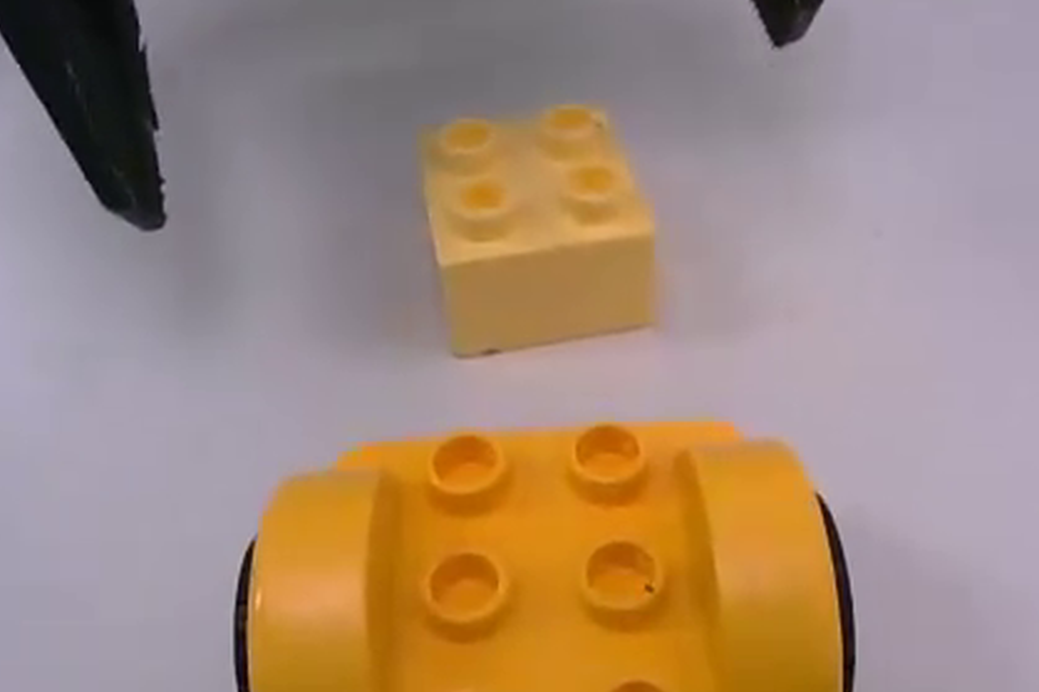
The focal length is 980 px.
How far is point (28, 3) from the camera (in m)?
0.120
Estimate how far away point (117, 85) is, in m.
0.132
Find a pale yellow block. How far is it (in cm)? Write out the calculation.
Position in the image: (549, 291)
Edge pixels: (524, 119), (560, 339)
Size in pixels = √((560 - 524)² + (339 - 119)²) = 223 px
Actual size ≈ 3.6 cm
Depth = focal length × actual size / size in pixels = 980 × 3.6 / 223 = 15.8 cm
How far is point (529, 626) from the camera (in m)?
0.098
